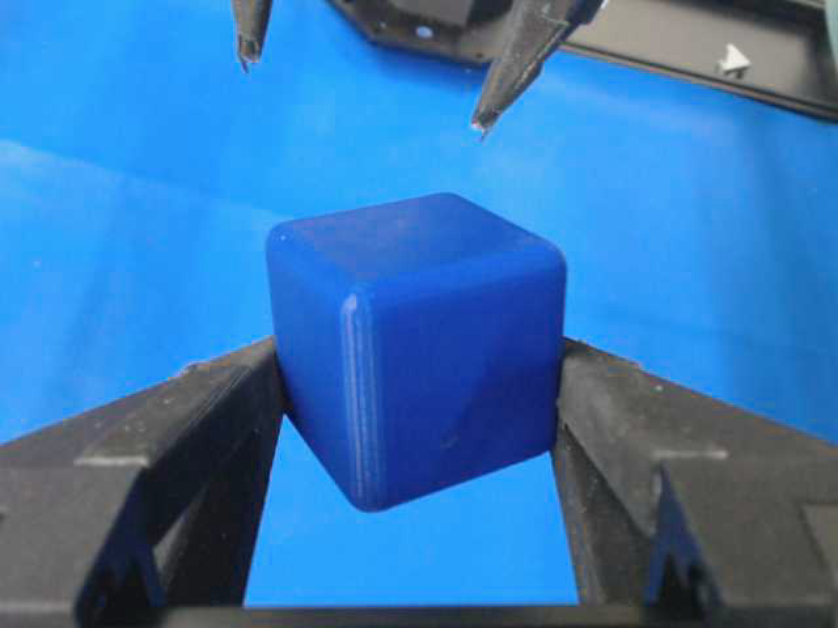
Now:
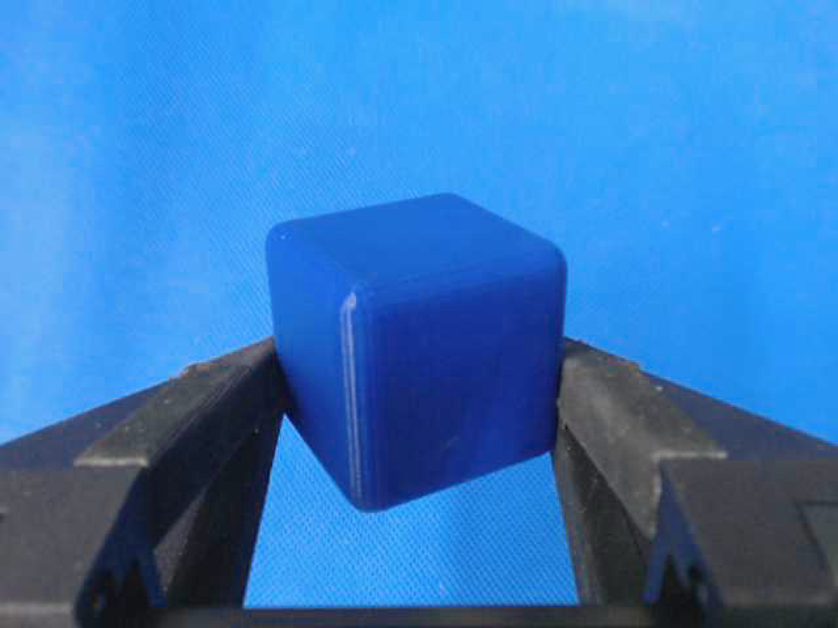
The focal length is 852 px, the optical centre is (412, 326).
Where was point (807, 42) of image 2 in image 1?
hidden
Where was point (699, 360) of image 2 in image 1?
[444, 524]
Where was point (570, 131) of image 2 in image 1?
hidden
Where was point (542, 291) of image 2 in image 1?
on the gripper
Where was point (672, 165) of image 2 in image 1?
hidden
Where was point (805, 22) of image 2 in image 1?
hidden
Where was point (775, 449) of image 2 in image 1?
on the gripper
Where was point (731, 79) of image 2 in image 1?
hidden
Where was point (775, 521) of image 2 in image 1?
on the gripper
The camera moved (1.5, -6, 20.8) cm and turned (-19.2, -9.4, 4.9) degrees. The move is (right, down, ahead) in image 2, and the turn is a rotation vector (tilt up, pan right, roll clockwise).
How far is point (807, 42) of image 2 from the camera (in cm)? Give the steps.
In image 1: hidden, so can't triangulate
Estimated depth: about 25.6 cm
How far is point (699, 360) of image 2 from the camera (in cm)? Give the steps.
In image 1: (444, 524)
Lens distortion: small
With the camera's turn undone = (444, 524) rotated by (19.2, 9.4, -4.9) degrees = (590, 226)
Disparity in y = 226 - 360 = -134 px
Pixels from centre = 226 - 326 = -100 px
Depth = (focal length * move down - pixels from centre * move ahead) / disparity = (852 * (-6) - (-100) * 20.8) / (-134) = (-5112 - (-2080)) / (-134) = -3032 / (-134) = 22.6 cm
